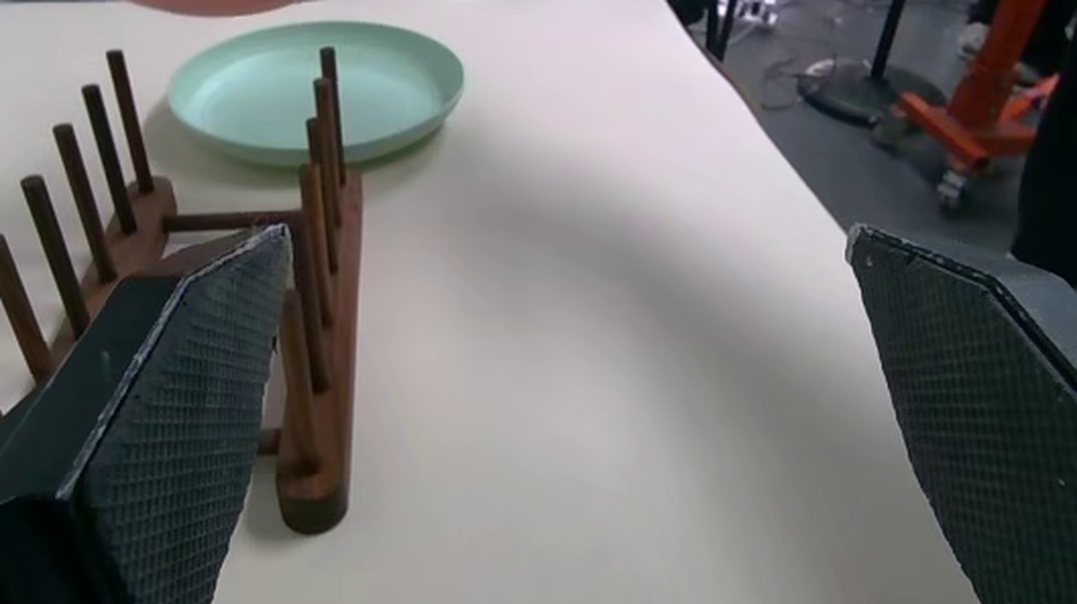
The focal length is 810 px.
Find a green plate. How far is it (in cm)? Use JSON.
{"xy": [241, 96], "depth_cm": 54.7}
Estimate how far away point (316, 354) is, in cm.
30.1
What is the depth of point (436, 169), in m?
0.484
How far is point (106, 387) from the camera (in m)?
0.063
